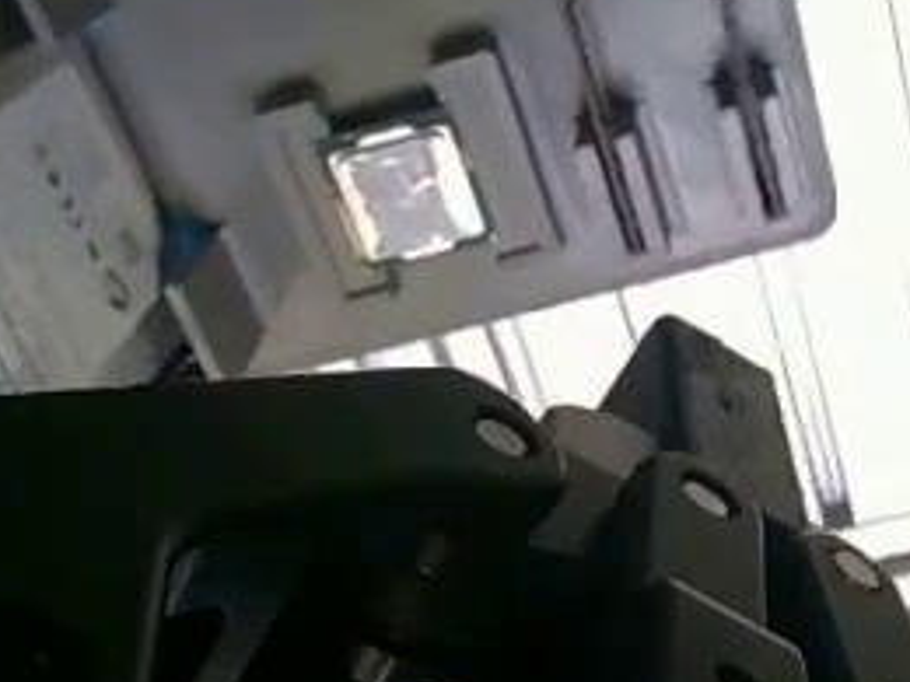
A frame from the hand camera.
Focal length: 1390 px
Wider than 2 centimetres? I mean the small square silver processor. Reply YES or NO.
YES.
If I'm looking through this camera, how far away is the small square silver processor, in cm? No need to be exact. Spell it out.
Thirty-five centimetres.
